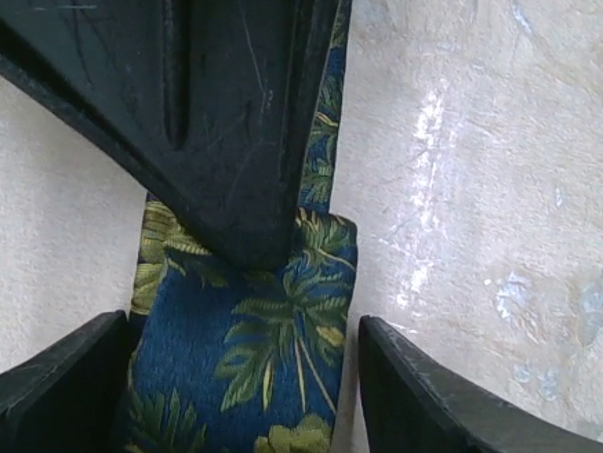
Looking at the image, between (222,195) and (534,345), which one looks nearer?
(222,195)

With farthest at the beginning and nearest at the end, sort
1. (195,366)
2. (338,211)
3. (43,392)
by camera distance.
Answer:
(338,211) → (195,366) → (43,392)

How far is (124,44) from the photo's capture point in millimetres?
83

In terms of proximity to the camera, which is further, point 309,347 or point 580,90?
point 580,90

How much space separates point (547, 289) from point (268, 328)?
0.300ft

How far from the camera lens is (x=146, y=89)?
0.087 meters

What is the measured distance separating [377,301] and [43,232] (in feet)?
0.294

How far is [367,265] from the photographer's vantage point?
0.162m

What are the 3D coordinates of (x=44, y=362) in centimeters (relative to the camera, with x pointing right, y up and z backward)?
(-4.7, -2.5, -10.5)

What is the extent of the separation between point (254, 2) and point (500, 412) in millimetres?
68

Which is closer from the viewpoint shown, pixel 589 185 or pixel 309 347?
pixel 309 347

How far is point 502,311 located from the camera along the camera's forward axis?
167mm

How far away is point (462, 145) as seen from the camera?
170mm

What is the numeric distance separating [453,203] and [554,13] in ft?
0.215

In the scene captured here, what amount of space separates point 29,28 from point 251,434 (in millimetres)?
82

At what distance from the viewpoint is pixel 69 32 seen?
0.083 m

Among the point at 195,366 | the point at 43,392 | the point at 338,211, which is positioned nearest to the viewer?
the point at 43,392

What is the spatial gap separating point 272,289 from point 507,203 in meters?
0.084

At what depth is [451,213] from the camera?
0.549ft

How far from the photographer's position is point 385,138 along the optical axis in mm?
167

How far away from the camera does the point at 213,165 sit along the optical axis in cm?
9.6

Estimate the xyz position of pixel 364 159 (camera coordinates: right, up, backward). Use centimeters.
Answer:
(1.7, 1.8, -16.5)

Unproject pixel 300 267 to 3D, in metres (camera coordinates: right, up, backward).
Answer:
(0.000, -0.008, -0.120)
